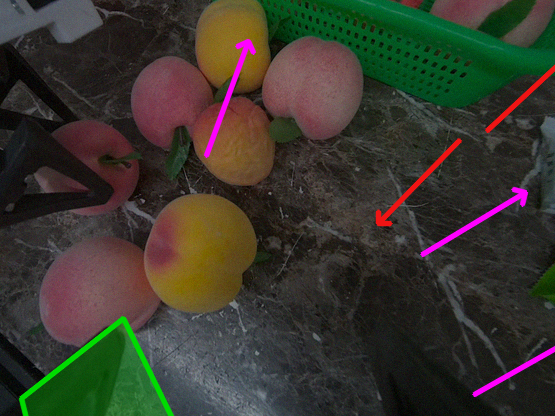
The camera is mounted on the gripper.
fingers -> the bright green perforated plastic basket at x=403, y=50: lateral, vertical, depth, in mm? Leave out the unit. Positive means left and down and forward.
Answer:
[-123, -86, 176]
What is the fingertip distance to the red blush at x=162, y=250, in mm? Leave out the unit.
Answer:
99
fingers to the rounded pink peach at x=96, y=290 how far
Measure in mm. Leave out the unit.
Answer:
130
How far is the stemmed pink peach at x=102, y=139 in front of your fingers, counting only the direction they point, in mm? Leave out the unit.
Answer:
147
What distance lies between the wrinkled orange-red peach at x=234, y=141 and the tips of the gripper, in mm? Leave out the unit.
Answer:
138
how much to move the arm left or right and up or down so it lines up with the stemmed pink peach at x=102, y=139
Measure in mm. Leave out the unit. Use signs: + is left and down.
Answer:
[122, -25]
